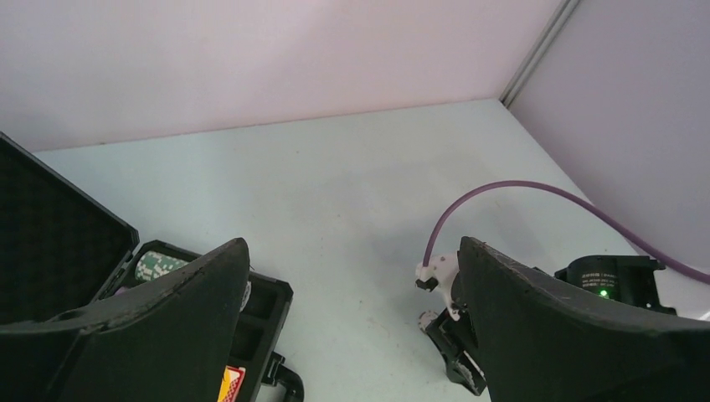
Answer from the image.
[request] Guess how far the surface at (504, 133) is from the lens.
a) 0.586 m
b) 0.897 m
[reply] b
[request] What's the camera depth reading for the surface at (328, 302)?
a) 0.537 m
b) 0.860 m
[reply] a
[request] the depth at the surface at (361, 306)?
a) 0.985 m
b) 0.301 m
c) 0.545 m
d) 0.167 m
[reply] c
